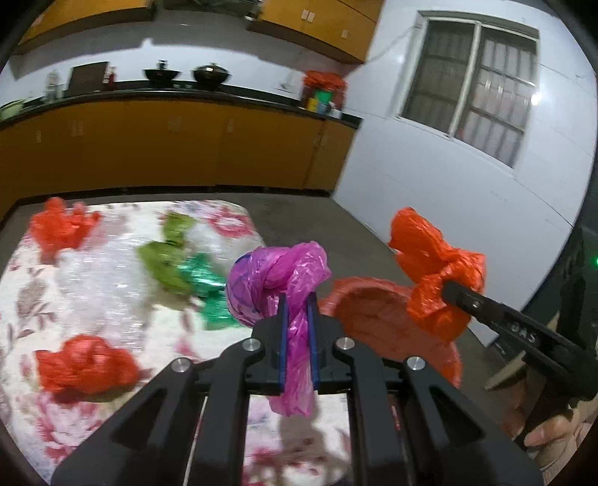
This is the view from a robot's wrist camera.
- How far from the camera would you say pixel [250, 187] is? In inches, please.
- Roughly 74.1 in.
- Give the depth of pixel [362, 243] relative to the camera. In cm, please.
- Roughly 166.1 cm.
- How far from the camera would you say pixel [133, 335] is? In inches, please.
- Roughly 8.1 in.
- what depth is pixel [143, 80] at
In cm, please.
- Roughly 119.4 cm.
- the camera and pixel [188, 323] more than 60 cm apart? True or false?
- False.
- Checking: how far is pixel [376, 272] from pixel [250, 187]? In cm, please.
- Roughly 121.8 cm.
